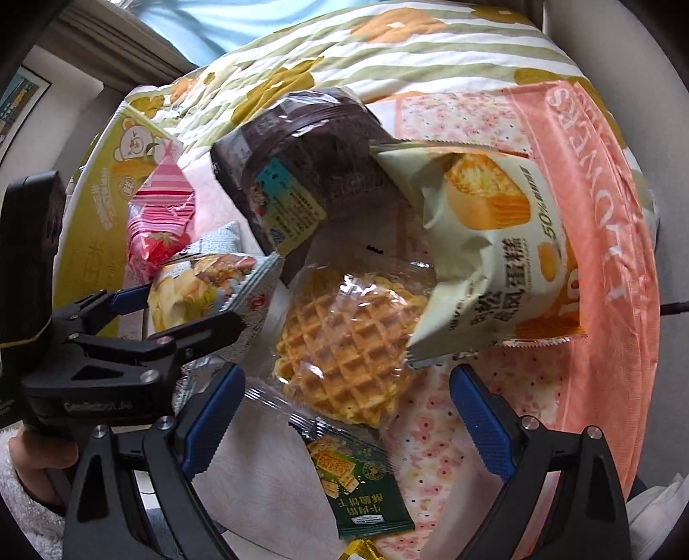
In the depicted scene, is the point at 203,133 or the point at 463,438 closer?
the point at 463,438

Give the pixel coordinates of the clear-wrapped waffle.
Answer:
[345,345]

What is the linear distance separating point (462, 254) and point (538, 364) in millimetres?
88

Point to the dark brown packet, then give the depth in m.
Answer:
[310, 172], 0.114 m

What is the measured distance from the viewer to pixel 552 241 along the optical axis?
0.080m

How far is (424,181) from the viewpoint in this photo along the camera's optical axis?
99mm

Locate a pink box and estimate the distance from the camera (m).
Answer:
[162,214], 0.155 m

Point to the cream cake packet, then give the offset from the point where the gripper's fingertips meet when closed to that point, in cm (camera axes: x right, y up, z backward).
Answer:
(491, 259), offset (4.9, 4.8, 5.0)

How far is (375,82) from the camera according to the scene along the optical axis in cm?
39.7

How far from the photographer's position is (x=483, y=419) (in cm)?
7.7

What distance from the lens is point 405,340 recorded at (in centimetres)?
12.3

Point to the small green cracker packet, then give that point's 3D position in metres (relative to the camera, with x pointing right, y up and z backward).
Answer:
[358,487], at (0.008, -0.115, -0.126)

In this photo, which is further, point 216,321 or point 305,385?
point 305,385

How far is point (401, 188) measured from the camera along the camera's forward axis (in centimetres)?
11.1

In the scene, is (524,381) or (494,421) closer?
(494,421)

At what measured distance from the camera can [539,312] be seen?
0.087 meters

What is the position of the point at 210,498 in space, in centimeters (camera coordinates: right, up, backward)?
(-12.1, -18.6, -16.2)

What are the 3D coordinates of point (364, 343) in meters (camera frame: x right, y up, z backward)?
(0.010, -0.024, -0.128)

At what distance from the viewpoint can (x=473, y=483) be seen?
111mm

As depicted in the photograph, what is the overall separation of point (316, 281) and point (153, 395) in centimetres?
10.7

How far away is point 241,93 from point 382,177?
767 millimetres

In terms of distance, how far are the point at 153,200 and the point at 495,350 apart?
0.250 m
